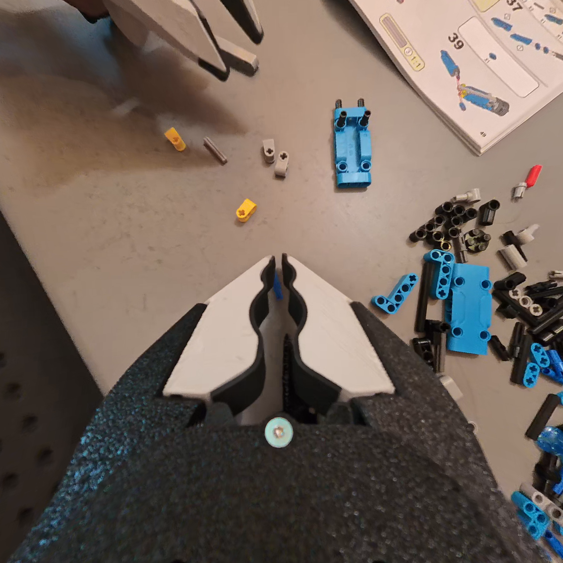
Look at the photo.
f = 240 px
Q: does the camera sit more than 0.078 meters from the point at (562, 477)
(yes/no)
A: yes
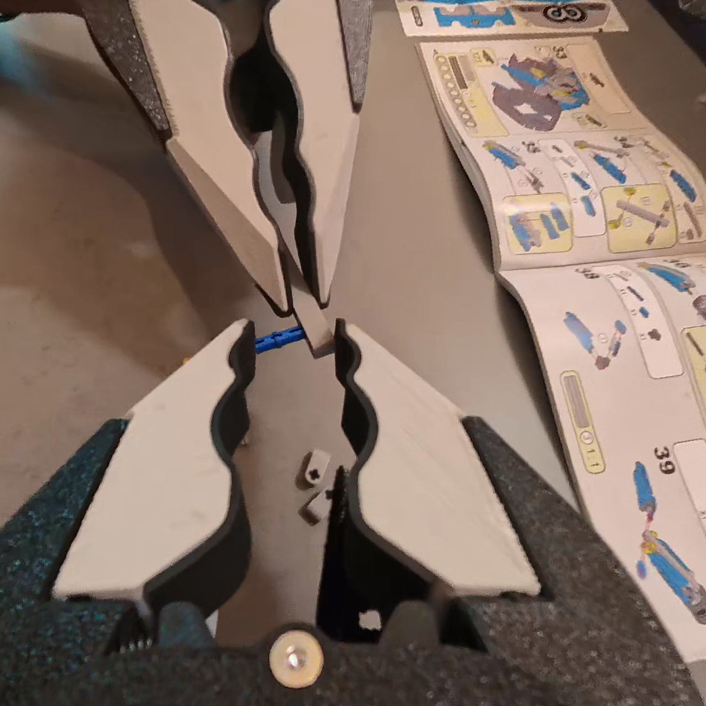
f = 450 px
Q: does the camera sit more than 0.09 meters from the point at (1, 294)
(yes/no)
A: yes
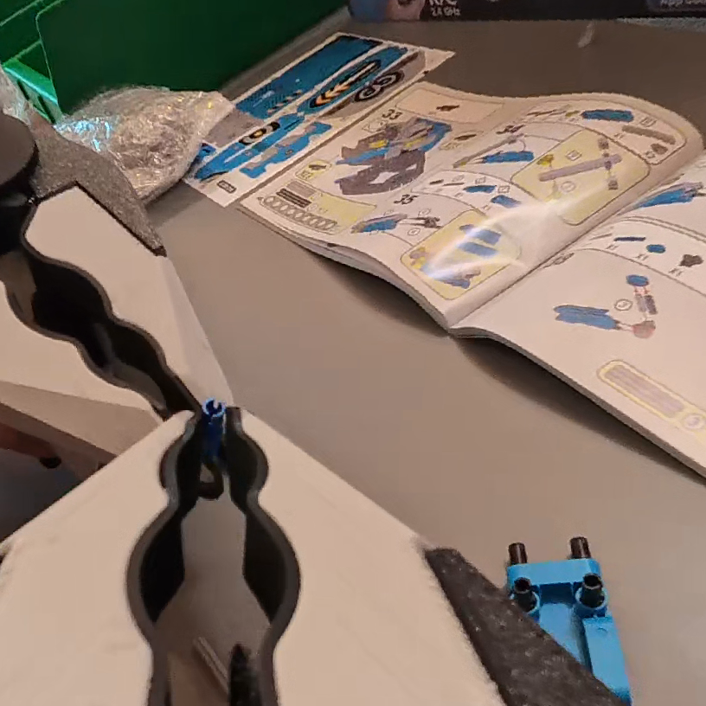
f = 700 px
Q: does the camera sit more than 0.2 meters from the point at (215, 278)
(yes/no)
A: yes
